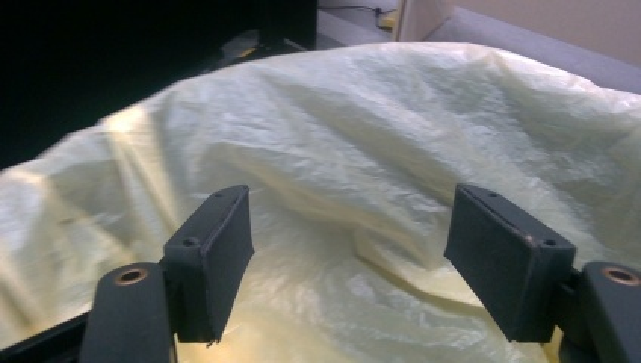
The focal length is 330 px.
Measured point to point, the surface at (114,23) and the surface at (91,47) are 10.5 centimeters apart.
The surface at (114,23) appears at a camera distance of 104.0 centimeters.
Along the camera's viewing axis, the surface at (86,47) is 102.4 centimeters out.
